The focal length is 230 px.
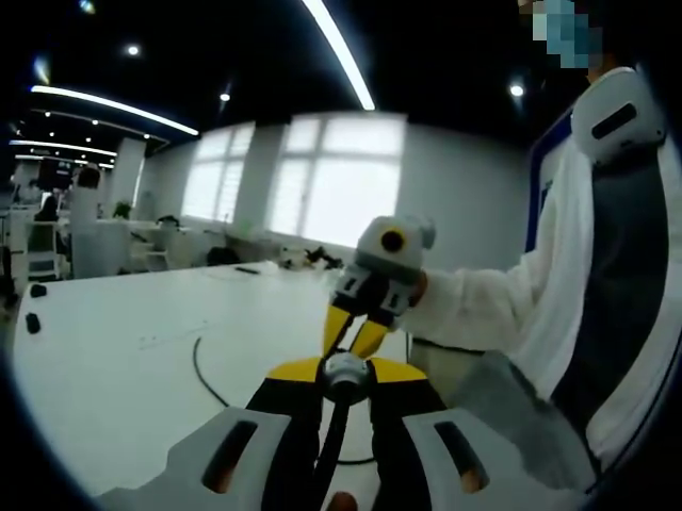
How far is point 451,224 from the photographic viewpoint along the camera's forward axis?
230.6cm

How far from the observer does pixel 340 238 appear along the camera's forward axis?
8.756 ft

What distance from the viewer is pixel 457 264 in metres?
2.30

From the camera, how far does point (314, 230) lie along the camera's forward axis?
2.75 metres

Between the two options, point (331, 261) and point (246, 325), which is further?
point (331, 261)

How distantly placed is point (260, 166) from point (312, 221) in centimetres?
122.6

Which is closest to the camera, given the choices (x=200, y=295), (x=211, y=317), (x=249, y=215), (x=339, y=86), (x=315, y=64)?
(x=211, y=317)

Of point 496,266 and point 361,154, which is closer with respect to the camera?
point 496,266

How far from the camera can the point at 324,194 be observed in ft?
8.86

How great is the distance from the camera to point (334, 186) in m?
2.66

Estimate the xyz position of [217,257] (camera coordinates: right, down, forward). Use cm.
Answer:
(-93.6, 0.2, 148.4)

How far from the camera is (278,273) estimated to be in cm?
148.0

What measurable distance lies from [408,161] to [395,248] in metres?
2.52

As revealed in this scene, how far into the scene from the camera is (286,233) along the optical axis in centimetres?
286.1

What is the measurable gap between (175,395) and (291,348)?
358mm

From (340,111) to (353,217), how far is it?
1.51 metres

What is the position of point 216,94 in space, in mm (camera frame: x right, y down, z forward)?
(-2039, -2596, 2470)

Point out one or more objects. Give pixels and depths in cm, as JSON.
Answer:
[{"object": "gland", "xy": [344, 374], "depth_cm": 9.1}]
